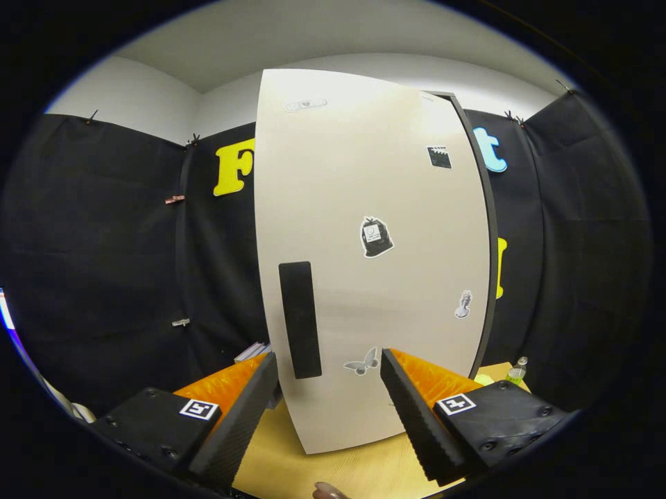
Query: Distance between point [133, 260] and point [202, 108] please
Answer in millimeters.
Result: 1343
Query: Ranking point [228, 177] and point [155, 319] by distance from the camera, which comes out farther?
Result: point [228, 177]
Query: More than 2700 millimeters between the camera and point [202, 108]? Yes or no?
Result: No
Query: Which one is more in the foreground, point [133, 260] or point [156, 200]?
Result: point [133, 260]
